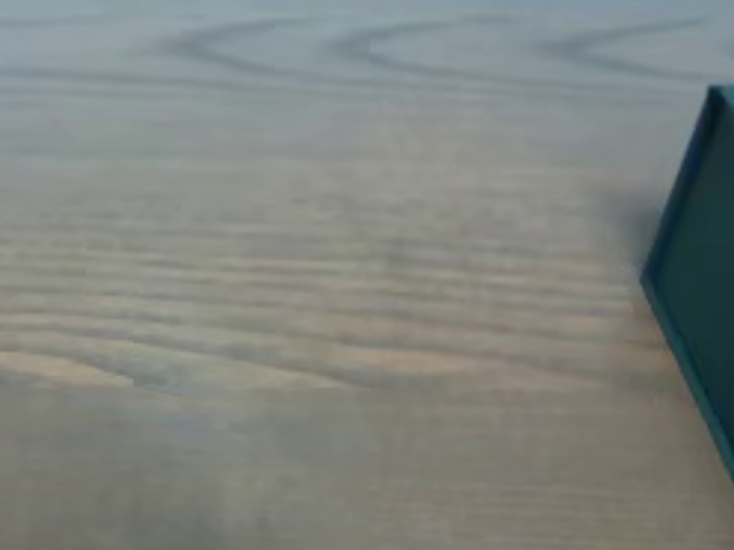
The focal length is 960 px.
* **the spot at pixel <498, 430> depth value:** 0.32 m
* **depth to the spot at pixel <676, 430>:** 0.33 m
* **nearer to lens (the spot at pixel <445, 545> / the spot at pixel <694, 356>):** The spot at pixel <445, 545>
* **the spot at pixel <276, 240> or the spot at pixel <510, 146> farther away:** The spot at pixel <510, 146>
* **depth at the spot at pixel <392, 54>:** 0.52 m
